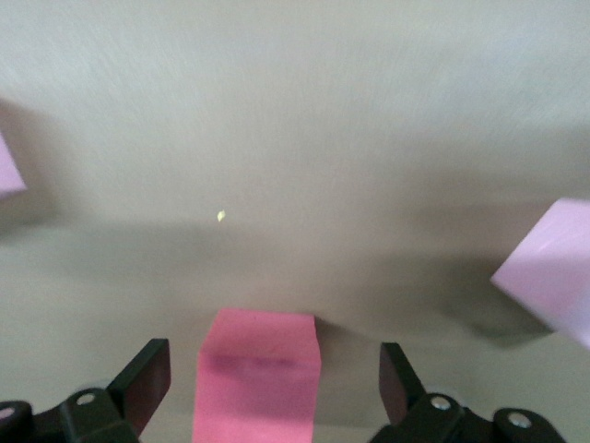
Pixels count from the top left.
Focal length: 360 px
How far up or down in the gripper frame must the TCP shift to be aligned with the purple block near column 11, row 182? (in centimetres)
8.4 centimetres up.
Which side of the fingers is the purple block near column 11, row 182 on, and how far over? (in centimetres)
16.3 centimetres left.
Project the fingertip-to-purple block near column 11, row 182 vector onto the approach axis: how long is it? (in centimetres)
5.7 centimetres.
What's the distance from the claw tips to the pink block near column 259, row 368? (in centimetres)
1.1 centimetres.
